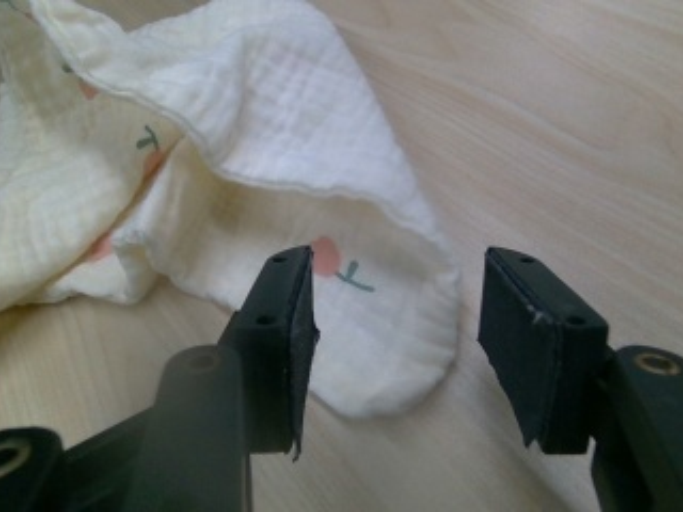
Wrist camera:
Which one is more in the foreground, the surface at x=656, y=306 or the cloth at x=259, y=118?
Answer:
surface at x=656, y=306
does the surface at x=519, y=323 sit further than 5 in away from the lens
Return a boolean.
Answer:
false
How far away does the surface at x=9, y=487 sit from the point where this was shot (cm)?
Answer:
5.0
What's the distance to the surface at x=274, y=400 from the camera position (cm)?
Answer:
7.4
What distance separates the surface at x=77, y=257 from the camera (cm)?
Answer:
18.5
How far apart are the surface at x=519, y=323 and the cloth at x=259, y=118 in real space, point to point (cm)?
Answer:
9.7
